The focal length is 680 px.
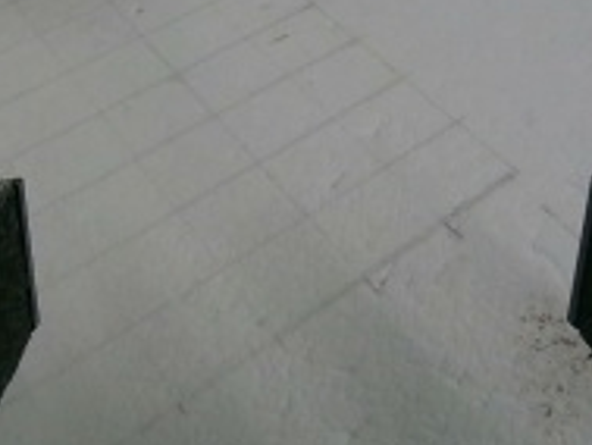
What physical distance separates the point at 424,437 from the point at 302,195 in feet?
0.20

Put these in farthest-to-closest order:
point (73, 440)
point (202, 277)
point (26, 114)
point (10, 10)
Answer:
1. point (10, 10)
2. point (26, 114)
3. point (202, 277)
4. point (73, 440)

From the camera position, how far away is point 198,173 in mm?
166

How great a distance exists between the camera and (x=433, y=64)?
0.619 feet

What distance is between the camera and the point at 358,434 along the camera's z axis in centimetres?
13.3

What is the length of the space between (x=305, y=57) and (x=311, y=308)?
0.08 m

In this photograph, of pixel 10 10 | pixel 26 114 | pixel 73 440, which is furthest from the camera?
pixel 10 10

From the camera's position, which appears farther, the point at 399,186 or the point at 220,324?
the point at 399,186

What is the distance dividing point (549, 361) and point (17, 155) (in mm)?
132

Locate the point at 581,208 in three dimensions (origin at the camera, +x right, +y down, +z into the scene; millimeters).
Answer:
(65, -3, 163)

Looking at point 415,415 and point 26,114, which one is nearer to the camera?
point 415,415

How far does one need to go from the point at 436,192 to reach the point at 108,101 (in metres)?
0.09

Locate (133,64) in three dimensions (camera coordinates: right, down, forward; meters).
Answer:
(-0.046, -0.045, 0.187)

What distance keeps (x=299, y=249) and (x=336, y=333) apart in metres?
0.02

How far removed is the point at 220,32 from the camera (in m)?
0.20

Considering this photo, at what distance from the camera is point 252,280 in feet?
0.49

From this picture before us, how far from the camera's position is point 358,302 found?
14.8cm

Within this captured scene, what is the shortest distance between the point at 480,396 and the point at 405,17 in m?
0.11

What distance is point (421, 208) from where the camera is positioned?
162mm

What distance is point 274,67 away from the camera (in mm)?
187

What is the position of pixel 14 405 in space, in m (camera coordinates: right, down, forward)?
(-0.056, 0.037, 0.133)

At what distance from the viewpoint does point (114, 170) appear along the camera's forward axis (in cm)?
16.6

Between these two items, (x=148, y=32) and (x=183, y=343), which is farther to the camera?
(x=148, y=32)
